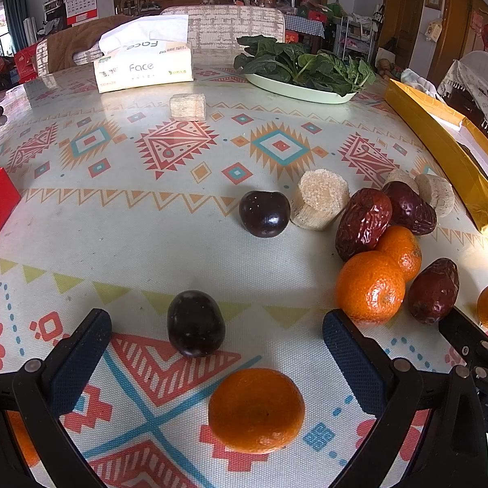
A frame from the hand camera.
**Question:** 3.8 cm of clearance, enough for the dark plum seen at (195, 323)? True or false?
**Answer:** true

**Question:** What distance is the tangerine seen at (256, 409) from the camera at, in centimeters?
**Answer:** 6.7 cm

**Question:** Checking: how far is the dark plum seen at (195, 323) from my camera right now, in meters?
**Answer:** 0.092 m

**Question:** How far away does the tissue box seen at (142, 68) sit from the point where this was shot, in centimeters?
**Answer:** 27.2 cm

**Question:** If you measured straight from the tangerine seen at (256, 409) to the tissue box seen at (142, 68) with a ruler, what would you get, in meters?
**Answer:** 0.370 m

